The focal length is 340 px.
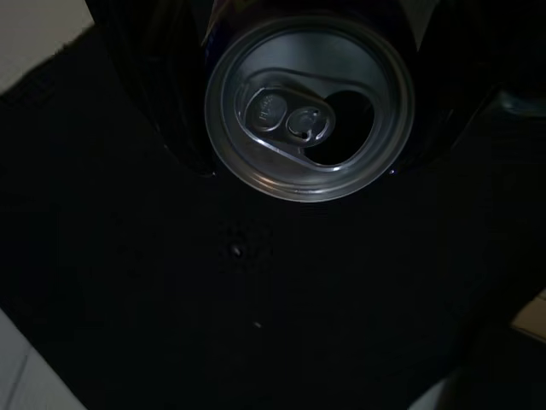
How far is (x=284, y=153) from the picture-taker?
9.1 centimetres

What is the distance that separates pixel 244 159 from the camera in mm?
91

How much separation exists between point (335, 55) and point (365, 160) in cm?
2.8

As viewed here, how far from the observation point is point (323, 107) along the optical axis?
0.08 metres

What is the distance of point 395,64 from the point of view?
0.07m

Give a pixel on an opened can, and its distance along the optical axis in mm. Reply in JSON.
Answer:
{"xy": [309, 106], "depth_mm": 82}

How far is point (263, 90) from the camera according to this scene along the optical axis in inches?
3.14

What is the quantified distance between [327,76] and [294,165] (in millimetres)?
25

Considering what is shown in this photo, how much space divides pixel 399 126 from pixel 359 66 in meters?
0.02

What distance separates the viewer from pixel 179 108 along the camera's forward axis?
7.4cm

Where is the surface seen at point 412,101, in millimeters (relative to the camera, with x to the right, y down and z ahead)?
(32, -26, 79)

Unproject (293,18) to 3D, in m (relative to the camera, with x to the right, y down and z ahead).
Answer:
(0.004, -0.039, 0.069)

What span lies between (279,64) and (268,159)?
2.5cm

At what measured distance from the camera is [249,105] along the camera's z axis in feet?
0.27

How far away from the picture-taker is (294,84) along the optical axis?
0.257 feet
